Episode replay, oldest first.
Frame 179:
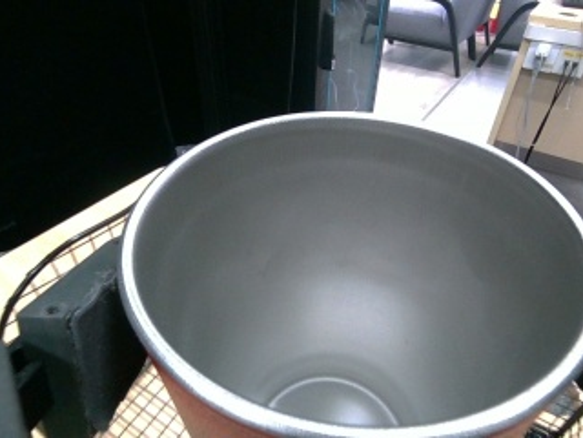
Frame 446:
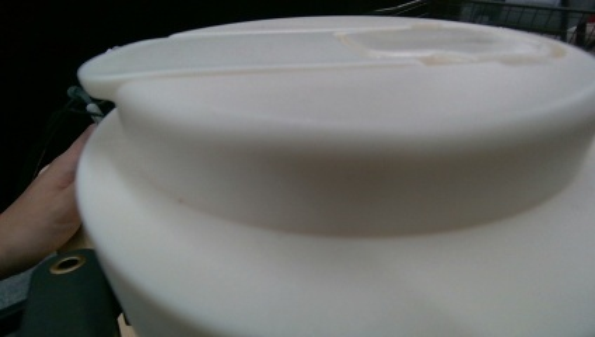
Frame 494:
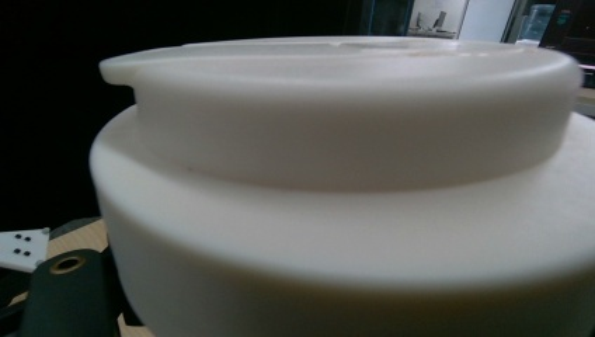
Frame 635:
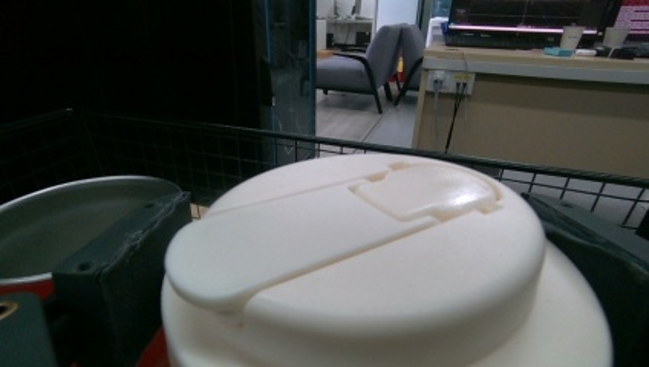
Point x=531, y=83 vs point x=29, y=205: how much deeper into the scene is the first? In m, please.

About 1.0 m.

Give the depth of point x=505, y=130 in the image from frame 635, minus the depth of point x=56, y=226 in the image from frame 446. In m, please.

1.0 m.

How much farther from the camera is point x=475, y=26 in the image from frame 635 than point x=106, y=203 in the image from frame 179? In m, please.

0.9 m.

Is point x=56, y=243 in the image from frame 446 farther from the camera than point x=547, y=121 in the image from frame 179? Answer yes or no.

No.

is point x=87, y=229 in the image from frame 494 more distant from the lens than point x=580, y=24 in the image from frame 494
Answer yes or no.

No.

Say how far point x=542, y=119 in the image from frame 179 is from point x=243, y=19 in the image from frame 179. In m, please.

About 1.0 m.

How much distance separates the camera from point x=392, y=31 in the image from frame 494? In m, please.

About 1.8 m.

